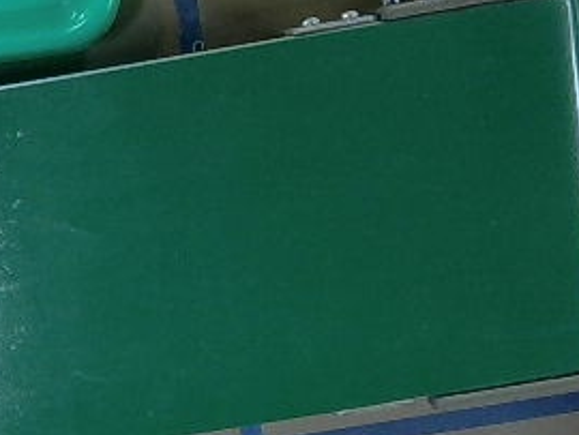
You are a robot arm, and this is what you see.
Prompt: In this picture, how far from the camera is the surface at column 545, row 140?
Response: 391 mm

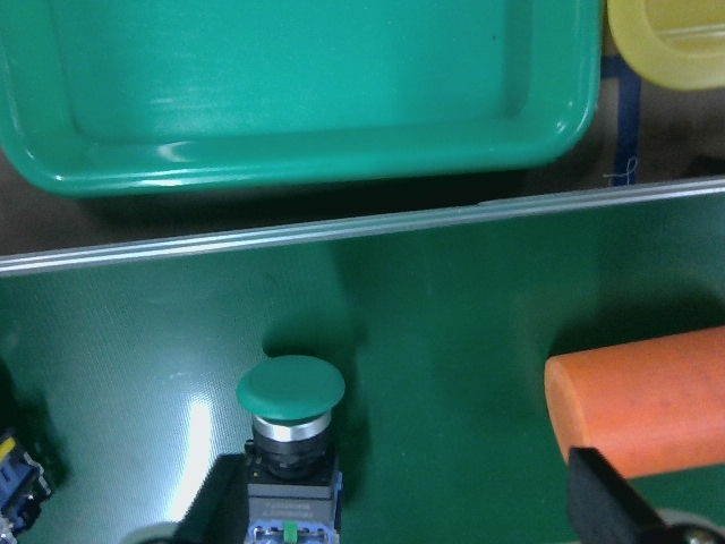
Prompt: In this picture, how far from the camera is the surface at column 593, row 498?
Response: 128 mm

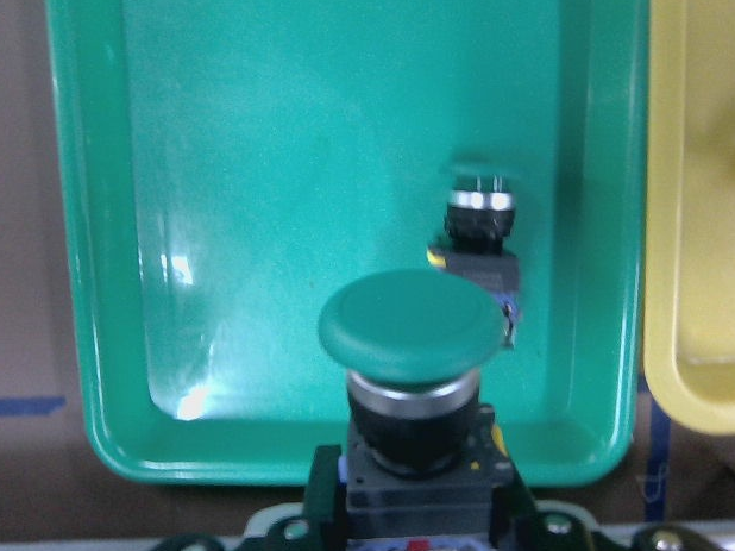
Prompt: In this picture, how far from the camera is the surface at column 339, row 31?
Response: 247 mm

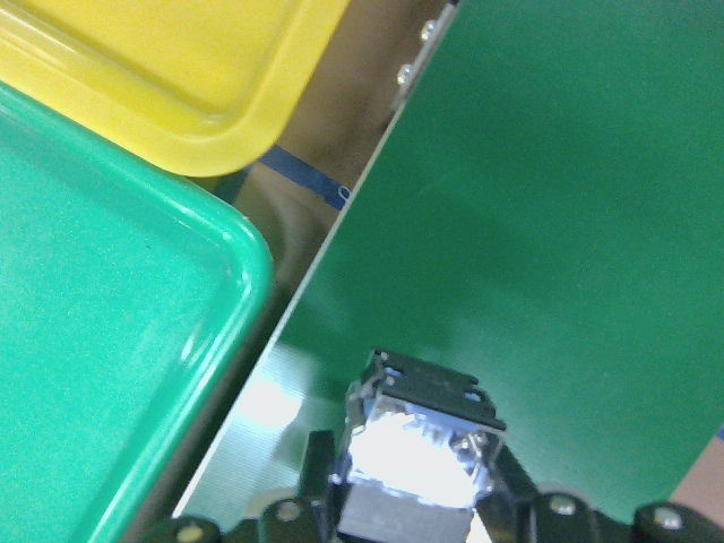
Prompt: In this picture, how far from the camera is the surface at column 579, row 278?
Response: 171 mm

